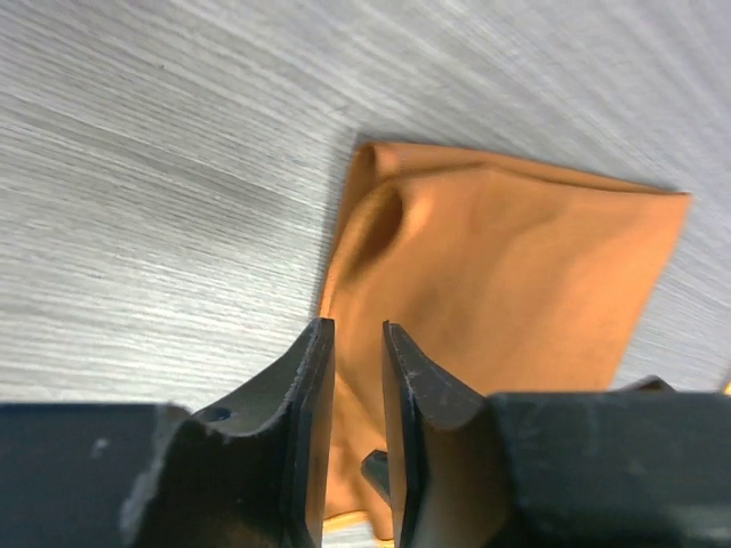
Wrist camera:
[request] Distance from camera to the spot at pixel x=307, y=126 minus distance to the spot at pixel x=107, y=29: what is it?
A: 1.8 cm B: 3.8 cm C: 0.9 cm
[reply] B
[request] The spot at pixel x=412, y=34 and the spot at pixel x=55, y=127: which one is nearer to the camera?
A: the spot at pixel x=412, y=34 B: the spot at pixel x=55, y=127
[reply] B
[request] From the viewpoint of this shot, is the spot at pixel x=449, y=45 under 29 cm away?
A: No B: Yes
[reply] B
[request] What's the depth of the spot at pixel x=454, y=33 in this frame?
A: 36.4 cm B: 18.2 cm
[reply] B
[request] How far off is the spot at pixel x=59, y=145 from whoever took this picture?
A: 14.1 cm B: 8.1 cm
[reply] A
